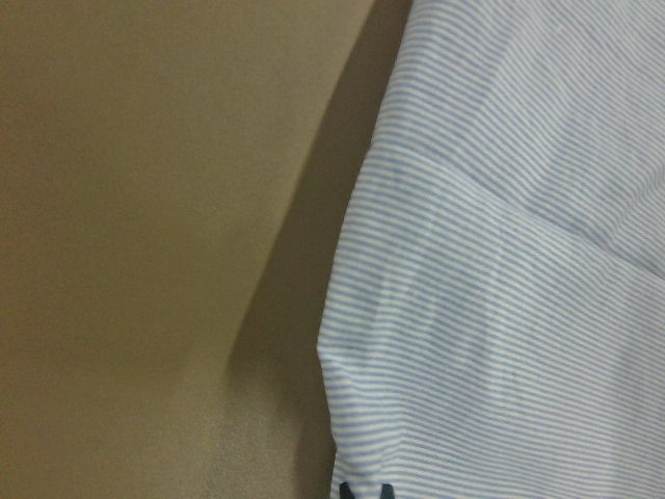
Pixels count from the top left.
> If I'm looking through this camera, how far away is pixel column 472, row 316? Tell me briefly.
Pixel column 472, row 316 sits 19.0 centimeters from the camera.
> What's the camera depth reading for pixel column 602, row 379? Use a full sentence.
Measured from the camera, pixel column 602, row 379 is 23.1 centimeters away.
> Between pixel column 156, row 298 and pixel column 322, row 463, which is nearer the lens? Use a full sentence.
Of pixel column 322, row 463 and pixel column 156, row 298, the camera is closer to pixel column 156, row 298.
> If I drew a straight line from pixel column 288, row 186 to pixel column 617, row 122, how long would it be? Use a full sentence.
Taking depth into account, pixel column 288, row 186 and pixel column 617, row 122 are 15.7 centimeters apart.
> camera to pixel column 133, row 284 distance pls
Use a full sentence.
The range from the camera to pixel column 133, row 284 is 14.6 centimeters.
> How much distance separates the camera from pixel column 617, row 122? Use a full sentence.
From where the picture was taken, pixel column 617, row 122 is about 21.6 centimeters away.
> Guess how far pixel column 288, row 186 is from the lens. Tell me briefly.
The depth at pixel column 288, row 186 is 16.2 centimeters.
